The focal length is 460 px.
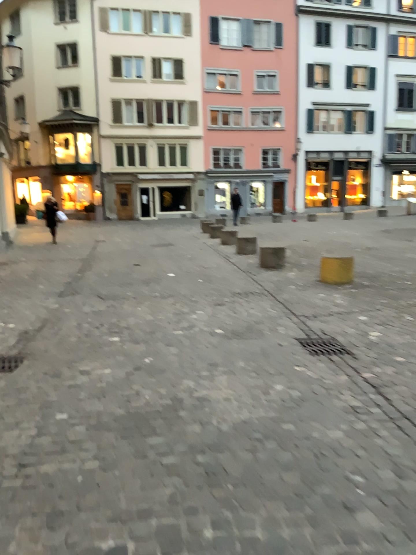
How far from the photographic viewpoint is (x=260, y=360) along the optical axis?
13.0ft

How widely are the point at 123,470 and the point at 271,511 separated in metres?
0.77

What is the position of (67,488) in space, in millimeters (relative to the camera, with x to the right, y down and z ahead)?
(-663, 1025, 2189)

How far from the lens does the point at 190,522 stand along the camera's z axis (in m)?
1.90

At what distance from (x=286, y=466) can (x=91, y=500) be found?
3.11 feet

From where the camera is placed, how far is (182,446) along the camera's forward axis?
99.1 inches

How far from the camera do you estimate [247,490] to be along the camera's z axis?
2.11 meters

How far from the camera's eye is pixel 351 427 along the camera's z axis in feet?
8.98

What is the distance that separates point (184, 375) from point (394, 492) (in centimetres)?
183

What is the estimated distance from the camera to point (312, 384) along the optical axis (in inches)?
135

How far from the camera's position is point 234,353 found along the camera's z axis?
4.14m

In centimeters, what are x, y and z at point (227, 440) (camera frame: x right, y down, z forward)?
(11, 94, 257)

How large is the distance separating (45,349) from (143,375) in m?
1.35

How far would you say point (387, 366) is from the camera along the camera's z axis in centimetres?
377

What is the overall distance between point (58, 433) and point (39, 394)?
2.31 ft

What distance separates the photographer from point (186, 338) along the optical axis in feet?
15.1

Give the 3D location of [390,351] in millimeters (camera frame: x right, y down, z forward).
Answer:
(1638, 714, 4137)
